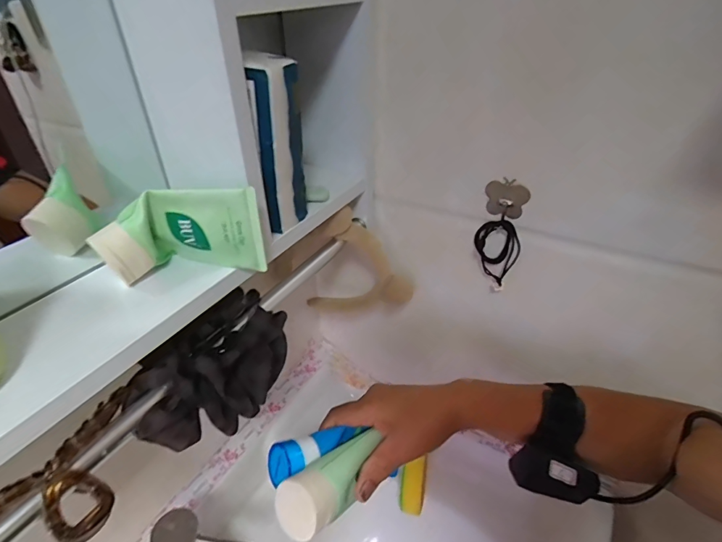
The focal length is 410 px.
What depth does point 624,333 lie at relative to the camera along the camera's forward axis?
0.462 metres

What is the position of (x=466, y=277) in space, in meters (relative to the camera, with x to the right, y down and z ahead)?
(0.127, 0.008, 0.501)

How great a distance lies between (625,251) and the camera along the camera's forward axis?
0.400 metres

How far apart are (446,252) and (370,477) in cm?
26.4

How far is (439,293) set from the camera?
0.525 metres

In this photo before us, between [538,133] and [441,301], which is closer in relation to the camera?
[538,133]

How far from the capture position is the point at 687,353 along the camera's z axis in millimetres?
443

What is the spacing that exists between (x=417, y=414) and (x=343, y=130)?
0.306 m

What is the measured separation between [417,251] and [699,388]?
0.345m

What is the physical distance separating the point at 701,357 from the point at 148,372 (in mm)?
541

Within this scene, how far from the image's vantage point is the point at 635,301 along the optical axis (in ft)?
1.407

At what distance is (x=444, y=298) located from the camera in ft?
1.720

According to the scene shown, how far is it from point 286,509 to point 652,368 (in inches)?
16.77

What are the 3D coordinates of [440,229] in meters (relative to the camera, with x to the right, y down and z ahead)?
(0.094, -0.049, 0.492)

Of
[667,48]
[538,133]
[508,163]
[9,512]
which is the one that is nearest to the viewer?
[667,48]

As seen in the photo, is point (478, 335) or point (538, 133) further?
point (478, 335)

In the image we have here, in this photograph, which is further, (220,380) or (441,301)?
(441,301)

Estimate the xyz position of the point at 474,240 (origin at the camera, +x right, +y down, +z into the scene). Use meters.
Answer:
(0.130, -0.035, 0.475)

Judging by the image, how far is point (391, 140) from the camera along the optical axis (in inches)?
21.77

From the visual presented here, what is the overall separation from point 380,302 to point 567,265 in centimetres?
22.5

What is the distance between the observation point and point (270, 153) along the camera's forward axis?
12.99 inches

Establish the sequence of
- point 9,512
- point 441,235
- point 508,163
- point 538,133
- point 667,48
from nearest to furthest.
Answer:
point 667,48, point 9,512, point 538,133, point 508,163, point 441,235

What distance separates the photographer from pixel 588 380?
0.508 metres
